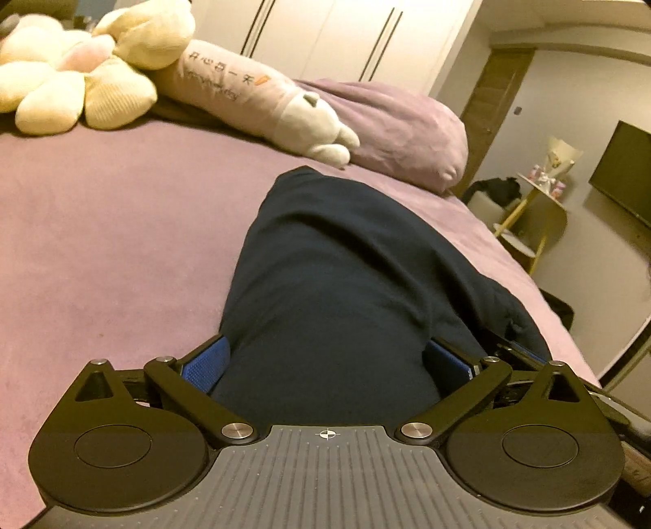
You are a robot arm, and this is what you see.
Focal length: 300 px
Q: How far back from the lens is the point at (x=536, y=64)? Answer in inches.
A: 73.5 inches
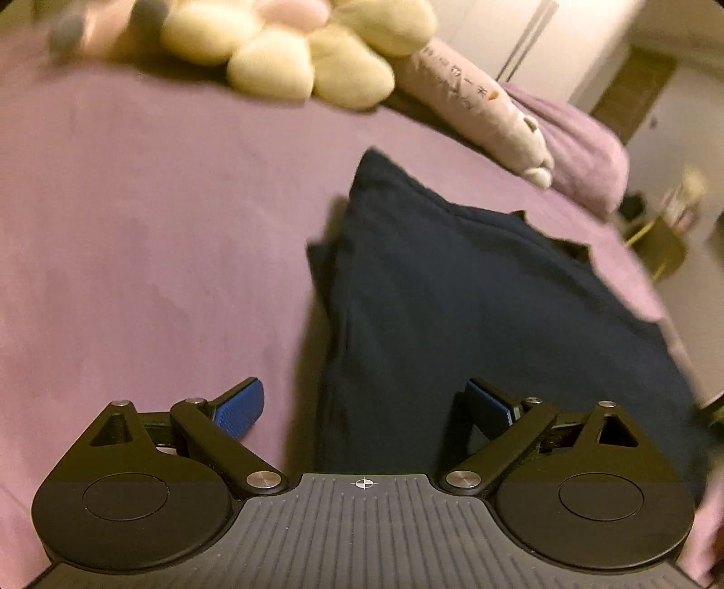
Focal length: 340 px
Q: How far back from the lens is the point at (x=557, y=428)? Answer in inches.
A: 3.2 inches
